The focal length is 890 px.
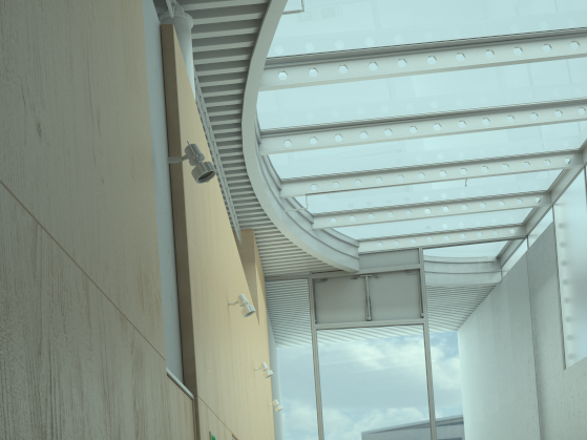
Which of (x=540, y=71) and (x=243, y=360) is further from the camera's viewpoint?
(x=540, y=71)

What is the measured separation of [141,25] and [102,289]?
1768 millimetres

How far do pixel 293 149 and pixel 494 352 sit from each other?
6.33m

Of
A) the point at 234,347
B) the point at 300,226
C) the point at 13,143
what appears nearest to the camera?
the point at 13,143

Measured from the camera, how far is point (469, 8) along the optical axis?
9220 mm

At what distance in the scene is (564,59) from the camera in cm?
988

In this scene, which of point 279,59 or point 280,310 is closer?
point 279,59

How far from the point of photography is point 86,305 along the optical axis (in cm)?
260

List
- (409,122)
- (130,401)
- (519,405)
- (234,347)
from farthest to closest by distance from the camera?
(519,405)
(409,122)
(234,347)
(130,401)

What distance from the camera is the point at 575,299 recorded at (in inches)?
527

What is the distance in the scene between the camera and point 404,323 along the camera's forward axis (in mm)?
15864

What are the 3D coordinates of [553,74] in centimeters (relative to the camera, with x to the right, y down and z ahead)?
(294, -160, 1076)

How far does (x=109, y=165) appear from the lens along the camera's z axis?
3.19 m

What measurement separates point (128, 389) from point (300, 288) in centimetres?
1315

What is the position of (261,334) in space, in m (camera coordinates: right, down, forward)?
(-0.48, 1.63, 13.32)

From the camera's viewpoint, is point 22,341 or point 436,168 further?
point 436,168

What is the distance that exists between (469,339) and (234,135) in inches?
288

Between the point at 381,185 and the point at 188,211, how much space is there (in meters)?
7.90

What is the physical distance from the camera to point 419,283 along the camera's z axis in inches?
637

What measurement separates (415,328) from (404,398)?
4.17ft

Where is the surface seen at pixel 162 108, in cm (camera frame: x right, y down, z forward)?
(-69, -55, 527)

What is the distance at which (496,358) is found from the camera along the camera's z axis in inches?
617

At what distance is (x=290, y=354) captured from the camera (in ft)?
51.7
